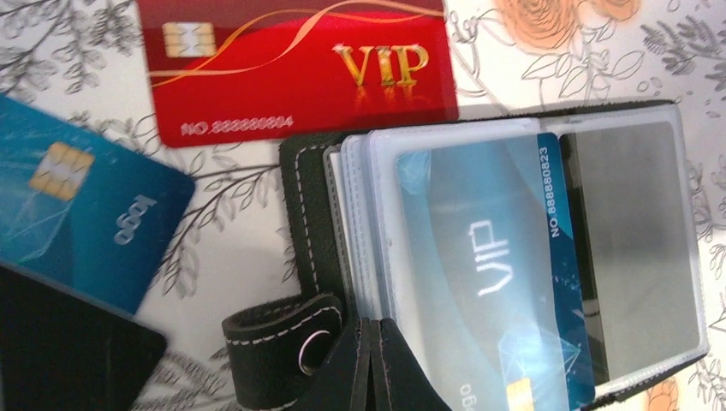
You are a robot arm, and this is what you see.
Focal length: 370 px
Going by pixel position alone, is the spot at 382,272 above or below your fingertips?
above
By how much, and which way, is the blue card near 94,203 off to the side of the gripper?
6.3 centimetres left
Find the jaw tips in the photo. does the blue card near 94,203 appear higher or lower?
higher
